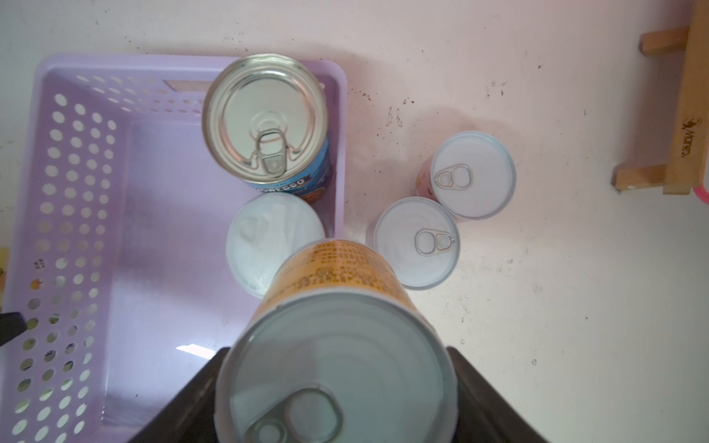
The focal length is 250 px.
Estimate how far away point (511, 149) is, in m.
0.284
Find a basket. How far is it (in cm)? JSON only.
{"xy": [124, 289], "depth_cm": 26.9}
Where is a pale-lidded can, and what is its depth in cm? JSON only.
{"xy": [264, 116], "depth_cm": 17.4}
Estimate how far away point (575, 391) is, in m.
0.263
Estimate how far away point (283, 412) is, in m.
0.079
